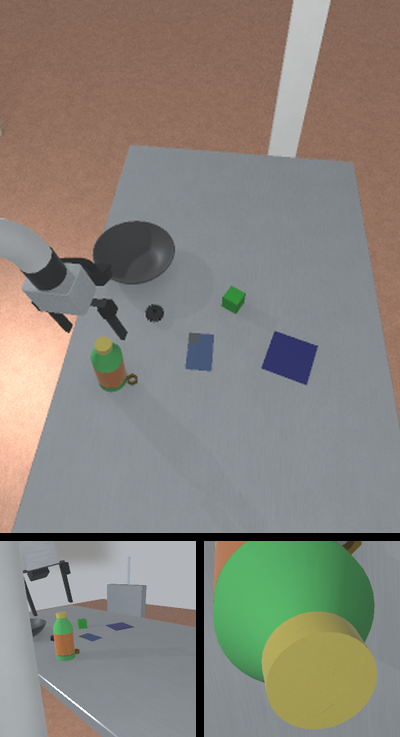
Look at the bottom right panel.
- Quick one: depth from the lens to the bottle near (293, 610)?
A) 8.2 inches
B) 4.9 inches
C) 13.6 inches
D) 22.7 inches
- B
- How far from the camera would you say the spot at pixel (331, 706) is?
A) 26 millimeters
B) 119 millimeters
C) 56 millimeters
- B
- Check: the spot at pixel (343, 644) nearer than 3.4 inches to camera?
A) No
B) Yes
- A
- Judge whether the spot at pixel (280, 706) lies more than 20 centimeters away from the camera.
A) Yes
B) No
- B
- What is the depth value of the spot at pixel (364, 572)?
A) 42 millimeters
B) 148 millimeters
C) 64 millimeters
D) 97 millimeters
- B
